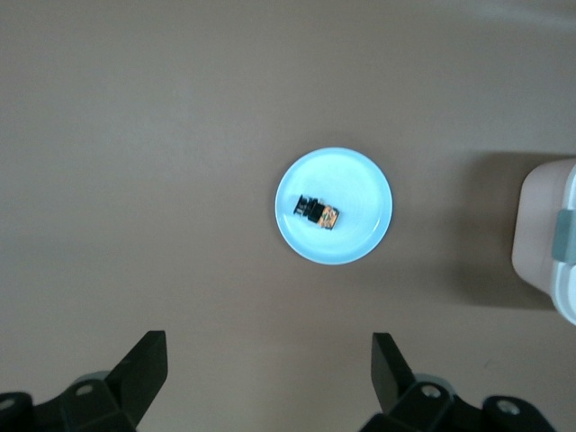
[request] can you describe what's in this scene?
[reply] a small light blue plate sits on a plain greyish surface with a little black and copper-coloured object on it. a pale container with a blue-grey clip is partly in view on the right. two black gripper fingers reach in from the bottom edge.
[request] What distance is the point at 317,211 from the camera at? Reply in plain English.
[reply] Depth: 21.4 inches.
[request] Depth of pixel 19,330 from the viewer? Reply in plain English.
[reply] Roughly 24.3 inches from the viewpoint.
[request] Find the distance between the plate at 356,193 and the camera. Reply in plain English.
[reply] The depth is 22.3 inches.
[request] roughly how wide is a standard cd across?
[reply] about 12 cm
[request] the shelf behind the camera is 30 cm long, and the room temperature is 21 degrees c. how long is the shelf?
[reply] 30 cm
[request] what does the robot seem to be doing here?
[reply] maybe picking up or placing the small object on the plate
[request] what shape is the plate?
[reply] round
